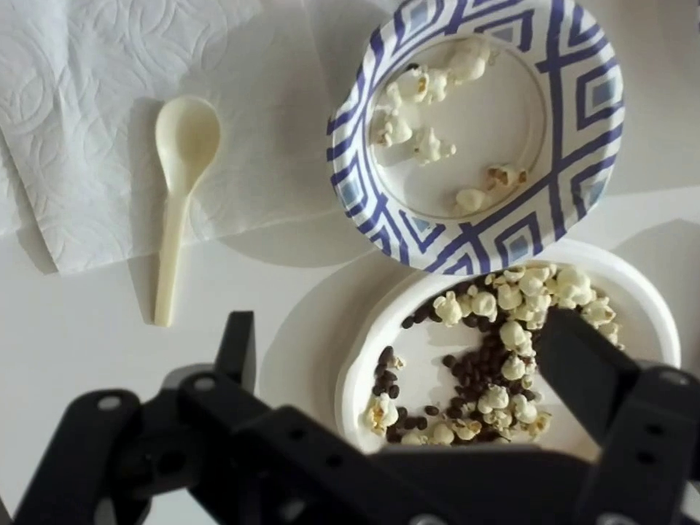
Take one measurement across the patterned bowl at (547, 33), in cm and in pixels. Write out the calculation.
Real size ≈ 14.6 cm
Opposite edges: (331, 137), (620, 137)
Size in pixels = 620 - 331 = 289 px
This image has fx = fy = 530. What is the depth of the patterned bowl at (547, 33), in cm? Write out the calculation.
Distance from the camera = focal length * real size / size in pixels = 530 * 14.6 / 289 = 26.8 cm
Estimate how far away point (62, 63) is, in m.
0.285
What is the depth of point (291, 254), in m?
0.329
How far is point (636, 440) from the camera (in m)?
0.089
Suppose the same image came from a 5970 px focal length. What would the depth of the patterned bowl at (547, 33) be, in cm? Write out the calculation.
Distance from the camera = focal length * real size / size in pixels = 5970 * 14.6 / 289 = 301.6 cm
